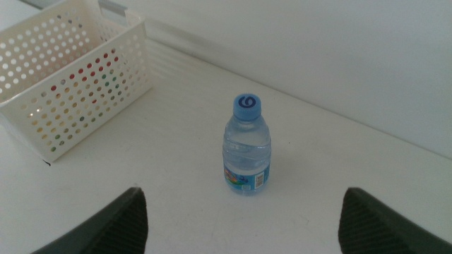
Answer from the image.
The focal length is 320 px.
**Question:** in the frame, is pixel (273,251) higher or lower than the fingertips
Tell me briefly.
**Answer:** In the frame, pixel (273,251) appears lower than the fingertips.

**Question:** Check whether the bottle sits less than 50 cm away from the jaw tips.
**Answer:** yes

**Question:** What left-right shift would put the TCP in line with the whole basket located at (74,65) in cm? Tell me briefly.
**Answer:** Close to 22.2 cm left.

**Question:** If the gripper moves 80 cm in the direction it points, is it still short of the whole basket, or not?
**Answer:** no

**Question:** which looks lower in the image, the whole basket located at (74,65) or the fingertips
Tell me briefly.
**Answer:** The fingertips are lower in the image.

